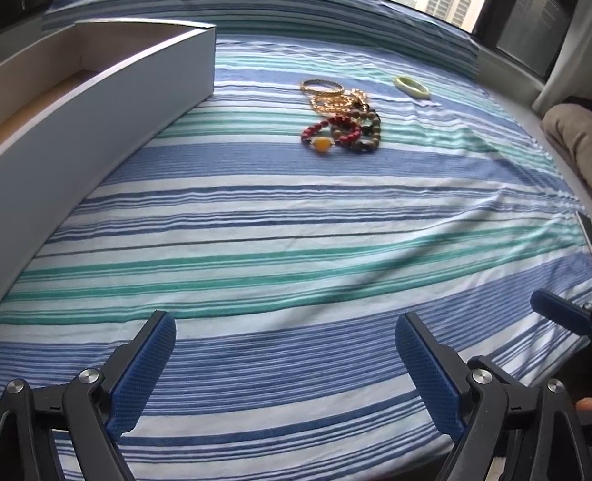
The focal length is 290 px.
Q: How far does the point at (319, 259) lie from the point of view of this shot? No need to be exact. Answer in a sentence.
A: The point at (319, 259) sits 24 centimeters from the camera.
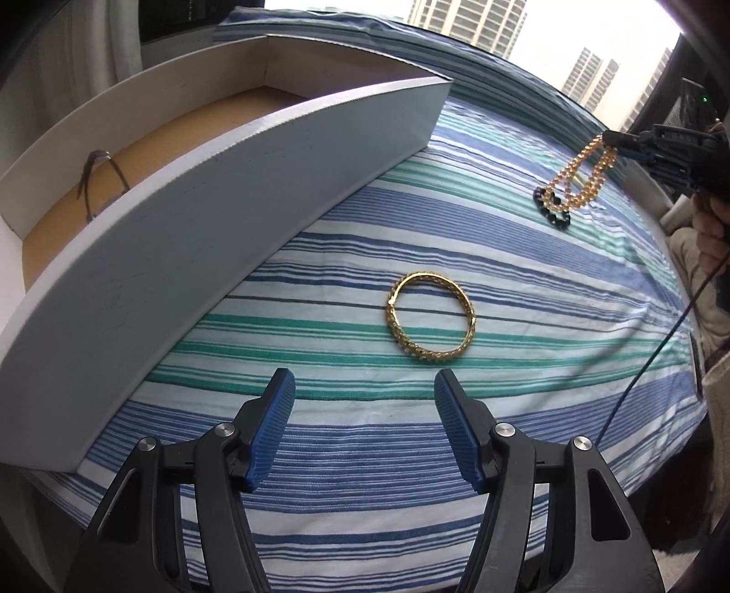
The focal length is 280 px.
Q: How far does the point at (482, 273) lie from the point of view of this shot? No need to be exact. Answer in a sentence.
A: The point at (482, 273) sits 22 centimeters from the camera.
